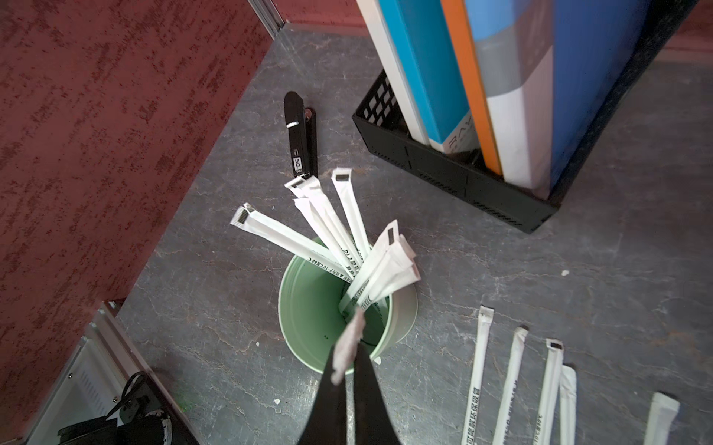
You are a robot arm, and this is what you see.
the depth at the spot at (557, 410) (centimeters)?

~25.2cm.

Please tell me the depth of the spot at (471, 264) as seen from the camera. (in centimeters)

~31.7cm.

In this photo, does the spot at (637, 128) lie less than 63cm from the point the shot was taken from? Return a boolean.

True

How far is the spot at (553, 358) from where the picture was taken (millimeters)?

~262mm.

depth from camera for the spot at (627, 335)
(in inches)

~9.9in.

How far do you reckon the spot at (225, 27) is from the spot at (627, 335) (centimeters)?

~81.3cm.

